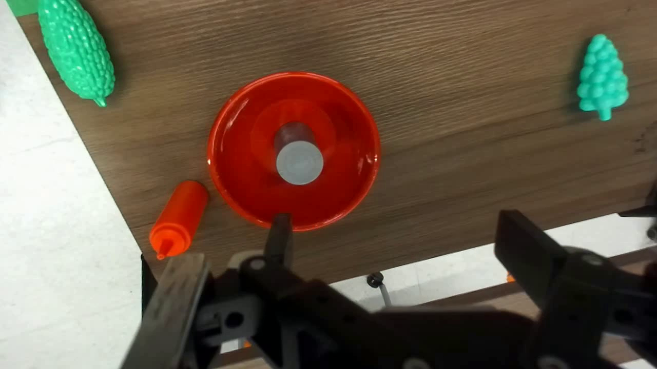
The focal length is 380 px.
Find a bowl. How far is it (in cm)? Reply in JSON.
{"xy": [288, 99], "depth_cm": 37.7}
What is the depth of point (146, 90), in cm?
36.0
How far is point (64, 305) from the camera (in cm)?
132.8
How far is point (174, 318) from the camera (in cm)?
9.1
